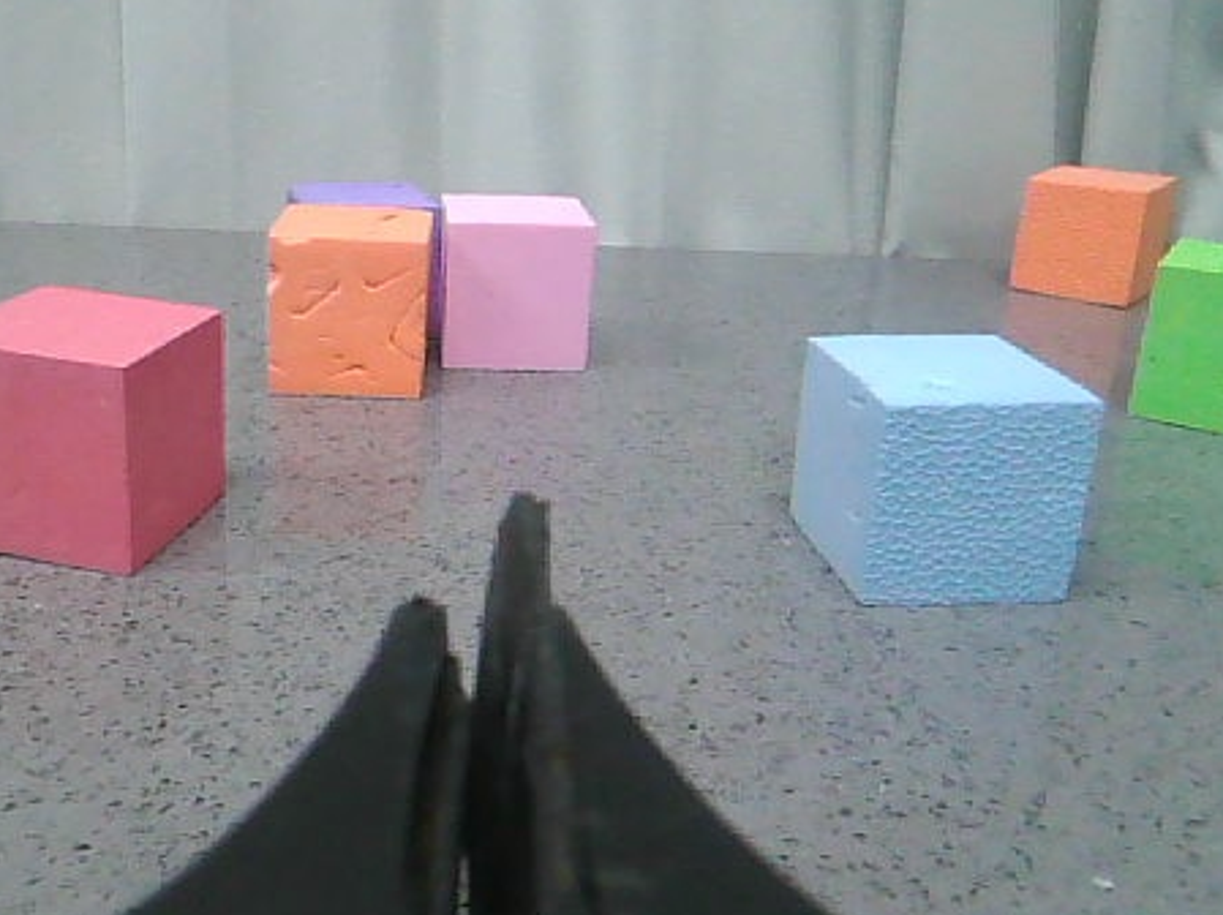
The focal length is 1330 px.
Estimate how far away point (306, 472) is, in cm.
43.9
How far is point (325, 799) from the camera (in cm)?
8.0
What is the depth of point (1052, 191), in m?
0.69
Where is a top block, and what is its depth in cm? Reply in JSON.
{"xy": [1096, 224], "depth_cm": 68.4}
